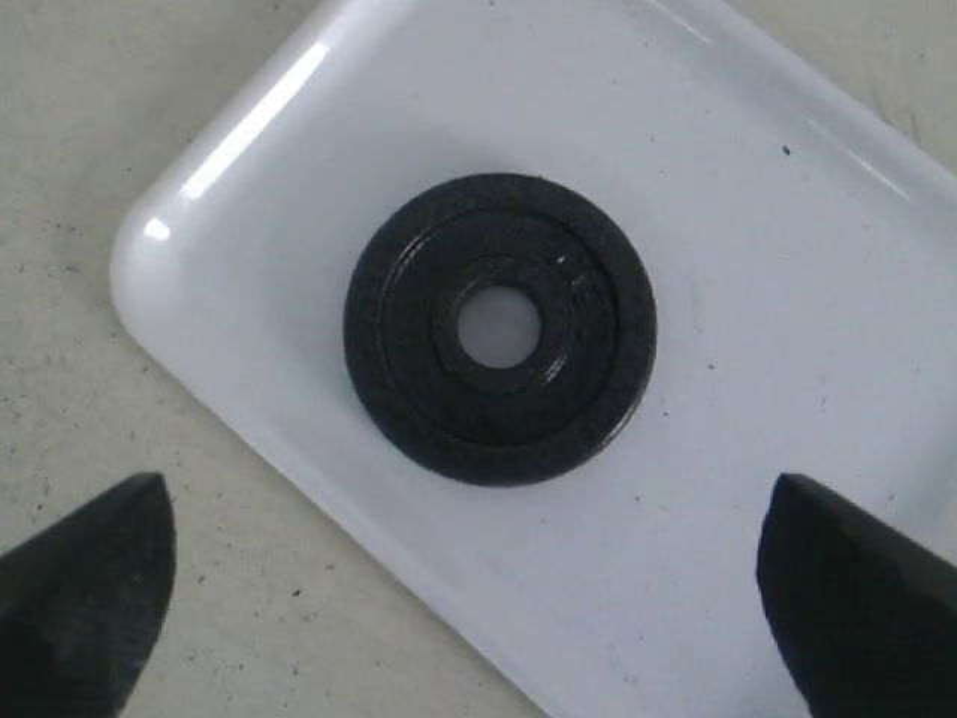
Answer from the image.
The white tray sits 23.6 centimeters from the camera.
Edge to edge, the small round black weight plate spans 9.3 centimeters.
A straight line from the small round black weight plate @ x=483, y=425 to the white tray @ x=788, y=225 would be 11.6 centimeters long.
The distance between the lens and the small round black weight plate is 21.6 centimeters.
